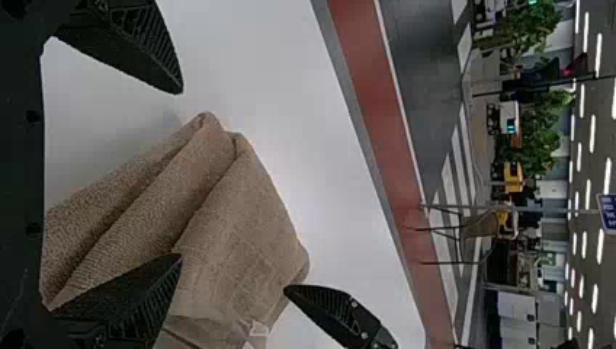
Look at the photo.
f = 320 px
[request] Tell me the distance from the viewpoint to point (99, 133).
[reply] Approx. 0.22 m.
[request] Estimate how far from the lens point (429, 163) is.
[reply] Approx. 3.80 m.
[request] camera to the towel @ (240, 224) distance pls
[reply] Approx. 0.27 m.
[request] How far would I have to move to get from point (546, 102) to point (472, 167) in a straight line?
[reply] Approx. 3.23 m.
